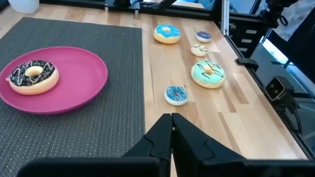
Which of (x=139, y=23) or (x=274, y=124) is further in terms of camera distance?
(x=139, y=23)

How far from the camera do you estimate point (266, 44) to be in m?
3.04

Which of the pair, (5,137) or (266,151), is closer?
(5,137)

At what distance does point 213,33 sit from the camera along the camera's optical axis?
685 mm

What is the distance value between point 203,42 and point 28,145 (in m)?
0.54

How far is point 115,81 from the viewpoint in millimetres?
415

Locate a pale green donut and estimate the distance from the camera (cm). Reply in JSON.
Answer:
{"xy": [208, 73], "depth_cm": 44.2}

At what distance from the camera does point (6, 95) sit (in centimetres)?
32.0

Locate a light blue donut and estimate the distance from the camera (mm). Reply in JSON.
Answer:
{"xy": [167, 33], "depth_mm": 562}

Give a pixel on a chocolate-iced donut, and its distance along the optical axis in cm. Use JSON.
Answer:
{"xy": [33, 76], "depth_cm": 34.1}

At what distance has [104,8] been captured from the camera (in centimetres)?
69.5

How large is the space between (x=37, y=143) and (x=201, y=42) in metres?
0.52

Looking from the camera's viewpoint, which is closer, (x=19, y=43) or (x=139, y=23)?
(x=19, y=43)

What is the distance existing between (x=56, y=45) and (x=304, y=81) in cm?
288.5

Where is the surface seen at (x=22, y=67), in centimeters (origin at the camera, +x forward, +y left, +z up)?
(35.4, 25.7, 4.0)

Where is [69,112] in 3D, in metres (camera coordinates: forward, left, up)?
(0.339, 0.158, -0.043)

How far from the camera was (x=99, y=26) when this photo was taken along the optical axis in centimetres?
59.2

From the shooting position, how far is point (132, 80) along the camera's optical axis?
16.80 inches

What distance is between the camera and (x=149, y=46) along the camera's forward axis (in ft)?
1.80

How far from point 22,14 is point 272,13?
3.032ft
